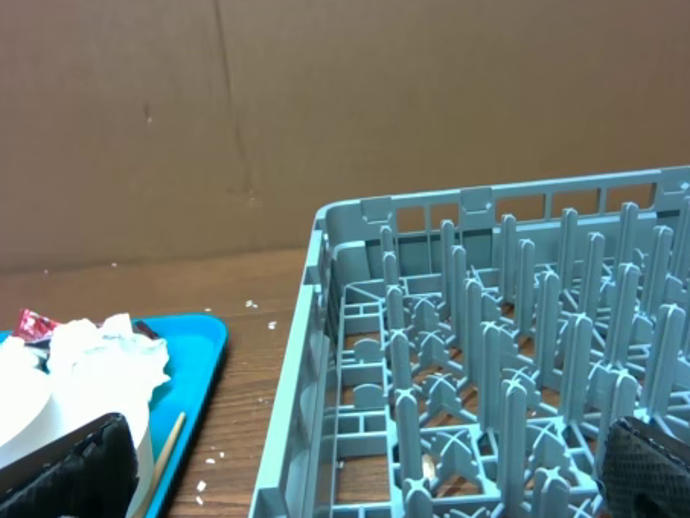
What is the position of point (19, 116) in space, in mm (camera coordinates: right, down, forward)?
(-383, -168, 595)

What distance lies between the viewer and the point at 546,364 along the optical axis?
1.119 ft

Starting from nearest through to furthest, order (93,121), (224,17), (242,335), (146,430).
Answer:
(146,430)
(242,335)
(224,17)
(93,121)

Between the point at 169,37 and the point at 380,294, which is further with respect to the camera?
the point at 169,37

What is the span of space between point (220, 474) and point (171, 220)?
397 mm

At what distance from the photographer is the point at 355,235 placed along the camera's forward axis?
0.466 meters

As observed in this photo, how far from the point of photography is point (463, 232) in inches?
18.26

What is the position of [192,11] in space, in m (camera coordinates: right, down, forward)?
(-0.161, -0.263, 0.530)

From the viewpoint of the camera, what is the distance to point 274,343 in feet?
1.488

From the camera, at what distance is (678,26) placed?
0.511 m

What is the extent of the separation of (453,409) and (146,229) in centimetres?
48.0

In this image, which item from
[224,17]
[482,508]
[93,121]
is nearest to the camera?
[482,508]

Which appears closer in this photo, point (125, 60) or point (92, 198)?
point (125, 60)

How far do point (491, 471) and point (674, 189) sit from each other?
332 millimetres

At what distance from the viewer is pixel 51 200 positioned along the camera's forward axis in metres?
0.642

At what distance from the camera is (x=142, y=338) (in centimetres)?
43.6

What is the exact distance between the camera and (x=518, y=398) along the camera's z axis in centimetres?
22.7

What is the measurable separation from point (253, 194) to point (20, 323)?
281mm

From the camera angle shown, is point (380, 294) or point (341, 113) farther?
point (341, 113)

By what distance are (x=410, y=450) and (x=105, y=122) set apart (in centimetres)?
53.0

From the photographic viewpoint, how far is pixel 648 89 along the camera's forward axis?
0.541 m

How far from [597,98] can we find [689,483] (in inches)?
22.75

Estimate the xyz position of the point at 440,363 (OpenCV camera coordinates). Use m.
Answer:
(0.074, 0.081, 0.379)
